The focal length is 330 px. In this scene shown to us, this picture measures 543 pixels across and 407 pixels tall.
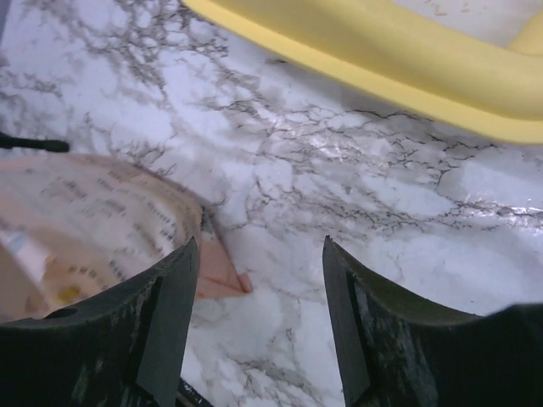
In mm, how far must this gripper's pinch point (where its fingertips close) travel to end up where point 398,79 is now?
139

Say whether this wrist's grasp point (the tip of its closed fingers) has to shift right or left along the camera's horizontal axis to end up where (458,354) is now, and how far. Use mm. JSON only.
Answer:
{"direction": "right", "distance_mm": 33}

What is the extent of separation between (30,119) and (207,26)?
1.083 ft

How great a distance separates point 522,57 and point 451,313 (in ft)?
0.579

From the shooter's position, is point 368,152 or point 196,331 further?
point 196,331

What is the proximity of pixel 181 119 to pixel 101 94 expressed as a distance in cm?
14.2

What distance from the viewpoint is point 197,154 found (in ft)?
1.218

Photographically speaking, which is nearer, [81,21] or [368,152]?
[368,152]

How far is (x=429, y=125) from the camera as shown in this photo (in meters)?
0.275

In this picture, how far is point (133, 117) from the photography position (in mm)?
411

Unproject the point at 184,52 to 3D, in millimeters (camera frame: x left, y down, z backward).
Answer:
(102, -175, -379)

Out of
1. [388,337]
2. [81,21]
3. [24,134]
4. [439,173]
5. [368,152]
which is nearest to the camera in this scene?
[388,337]

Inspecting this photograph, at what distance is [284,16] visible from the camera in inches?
8.35

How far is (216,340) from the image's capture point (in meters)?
0.360

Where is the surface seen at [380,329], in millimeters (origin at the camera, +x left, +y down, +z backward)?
(-23, 27, -71)

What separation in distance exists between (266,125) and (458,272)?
0.217 m

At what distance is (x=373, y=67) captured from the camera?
0.679 ft

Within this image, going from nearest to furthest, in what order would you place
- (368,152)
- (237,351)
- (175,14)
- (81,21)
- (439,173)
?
(439,173), (368,152), (237,351), (175,14), (81,21)

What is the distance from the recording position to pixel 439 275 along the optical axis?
271mm

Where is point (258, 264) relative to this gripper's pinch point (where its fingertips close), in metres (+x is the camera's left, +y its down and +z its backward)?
(0.010, 0.041, -0.190)

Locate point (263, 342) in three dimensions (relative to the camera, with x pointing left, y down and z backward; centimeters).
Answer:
(1.0, 14.0, -33.7)

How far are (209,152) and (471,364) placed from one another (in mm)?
344

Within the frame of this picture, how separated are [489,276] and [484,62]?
165mm

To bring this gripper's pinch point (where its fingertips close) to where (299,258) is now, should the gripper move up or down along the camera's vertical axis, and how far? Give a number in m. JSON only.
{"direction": "down", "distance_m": 0.031}

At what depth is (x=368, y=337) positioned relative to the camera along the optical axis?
0.080 m

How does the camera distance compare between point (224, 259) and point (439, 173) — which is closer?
point (439, 173)

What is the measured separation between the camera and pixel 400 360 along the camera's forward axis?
6.0cm
